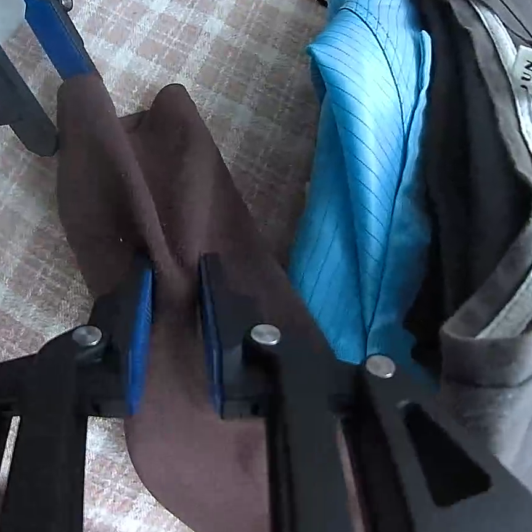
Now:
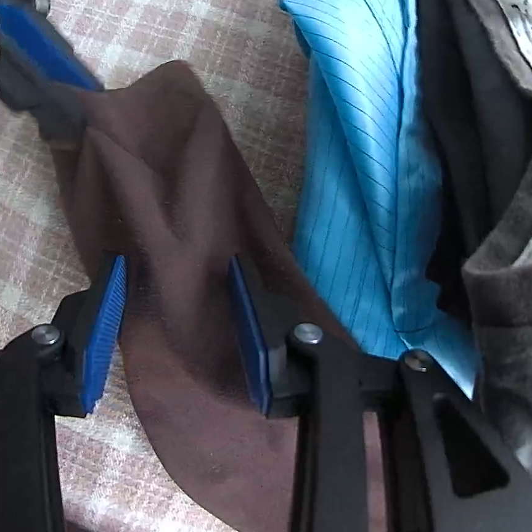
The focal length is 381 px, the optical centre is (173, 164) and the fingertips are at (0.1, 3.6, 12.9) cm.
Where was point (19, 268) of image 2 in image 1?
[6, 264]
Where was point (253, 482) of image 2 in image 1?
[209, 484]
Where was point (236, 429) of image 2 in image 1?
[199, 432]
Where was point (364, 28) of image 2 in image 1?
[381, 86]
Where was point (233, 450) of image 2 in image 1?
[194, 452]
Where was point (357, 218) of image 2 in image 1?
[347, 263]
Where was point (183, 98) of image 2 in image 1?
[184, 127]
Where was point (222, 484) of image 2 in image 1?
[182, 485]
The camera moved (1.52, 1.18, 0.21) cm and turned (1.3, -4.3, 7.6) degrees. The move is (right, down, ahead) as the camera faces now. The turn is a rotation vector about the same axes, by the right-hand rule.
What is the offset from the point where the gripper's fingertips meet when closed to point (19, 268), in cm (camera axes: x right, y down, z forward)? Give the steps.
In image 1: (6, 264)
Lens distortion: large, but it mostly cancels out here
Corrected for the turn = (6, 264) rotated by (-1.3, 4.3, -7.6) degrees = (53, 289)
Disparity in x = 53 − 19 = 34 px
Pixels from centre = 53 − 173 = -120 px
Depth = (focal length × move right − pixels from centre × move ahead) ÷ disparity = (381 × 1.52 − (-120) × 0.21) ÷ 34 = (579.12 − (-25.2)) ÷ 34 = 604.32 ÷ 34 = 17.8 cm
Right of the camera ≈ -7.9 cm
Down from the camera ≈ 5.3 cm
Offset = (right, down, depth) − fingertips = (-7.9, 5.3, 17.8) − (0.1, 3.6, 12.9) = (-8.0, 1.7, 4.9) cm
Would the fingertips close on that exact spot? no
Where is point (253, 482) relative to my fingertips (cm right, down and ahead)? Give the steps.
In image 1: (209, 484)
Lens distortion: too large to triangulate
Depth ≈ 11.7 cm
Right of the camera ≈ 3.4 cm
Down from the camera ≈ 13.6 cm
Offset = (right, down, depth) − fingertips = (3.4, 13.6, 11.7) − (0.1, 3.6, 12.9) = (3.3, 10.0, -1.2) cm
Would the fingertips close on that exact spot? no
